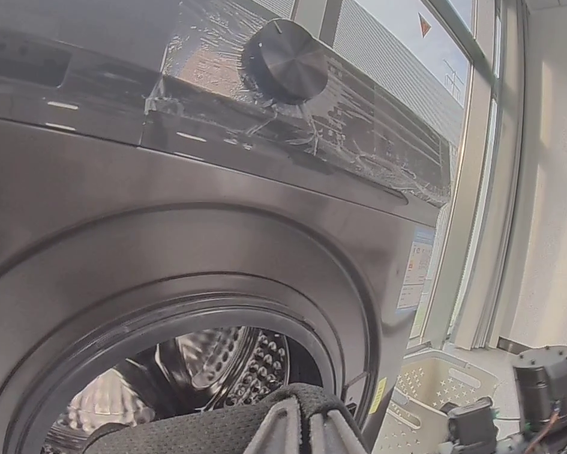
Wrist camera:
* **point 464,339 depth (from camera):** 191.3 cm
* **point 492,306 depth (from camera):** 196.9 cm
* **point 188,119 depth (from camera):** 17.4 cm
* **point 96,151 depth (from camera):** 14.9 cm
* **point 171,33 depth (from camera):** 15.7 cm
* **point 558,72 depth (from camera):** 177.8 cm
* **point 225,344–point 188,119 distance:** 53.2 cm
